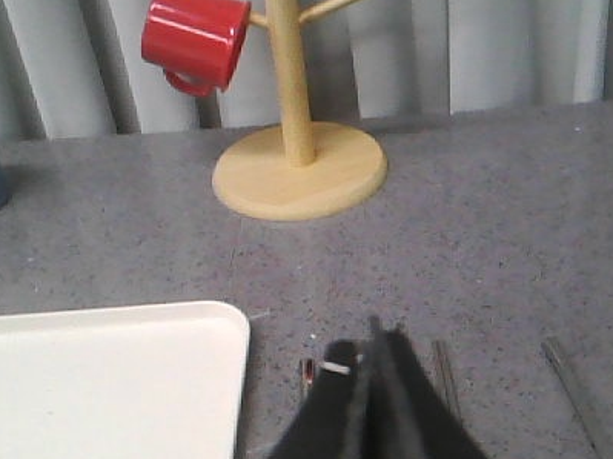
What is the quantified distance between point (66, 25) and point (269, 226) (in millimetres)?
288

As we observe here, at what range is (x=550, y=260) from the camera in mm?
522

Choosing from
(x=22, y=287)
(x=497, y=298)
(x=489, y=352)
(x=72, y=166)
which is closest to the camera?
(x=489, y=352)

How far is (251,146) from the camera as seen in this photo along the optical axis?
0.681m

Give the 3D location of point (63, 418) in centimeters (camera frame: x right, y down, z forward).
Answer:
(-13.8, 10.7, 45.3)

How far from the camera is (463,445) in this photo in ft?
0.272

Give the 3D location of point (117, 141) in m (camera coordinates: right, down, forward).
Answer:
(-0.181, -0.085, 0.742)

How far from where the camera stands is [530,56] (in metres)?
0.702

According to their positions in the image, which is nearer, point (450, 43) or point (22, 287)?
point (22, 287)

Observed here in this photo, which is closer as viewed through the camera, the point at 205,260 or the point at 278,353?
the point at 278,353

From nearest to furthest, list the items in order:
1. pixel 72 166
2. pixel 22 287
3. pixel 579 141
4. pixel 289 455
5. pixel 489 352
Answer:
1. pixel 289 455
2. pixel 489 352
3. pixel 22 287
4. pixel 579 141
5. pixel 72 166

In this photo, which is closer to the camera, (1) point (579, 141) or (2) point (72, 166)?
(1) point (579, 141)

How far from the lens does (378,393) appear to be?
95 millimetres

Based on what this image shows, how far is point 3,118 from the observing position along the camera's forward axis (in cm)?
76.5

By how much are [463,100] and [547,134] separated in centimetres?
9.4

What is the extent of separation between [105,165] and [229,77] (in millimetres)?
181

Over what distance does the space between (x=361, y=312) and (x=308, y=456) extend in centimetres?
42.1

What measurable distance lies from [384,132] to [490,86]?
4.50 inches

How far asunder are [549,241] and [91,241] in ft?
1.141

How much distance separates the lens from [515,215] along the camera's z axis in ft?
1.875

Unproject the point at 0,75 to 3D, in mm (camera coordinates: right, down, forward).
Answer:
(-293, -149, 749)

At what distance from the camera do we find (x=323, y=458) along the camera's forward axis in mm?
82

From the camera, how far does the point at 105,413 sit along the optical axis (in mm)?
452
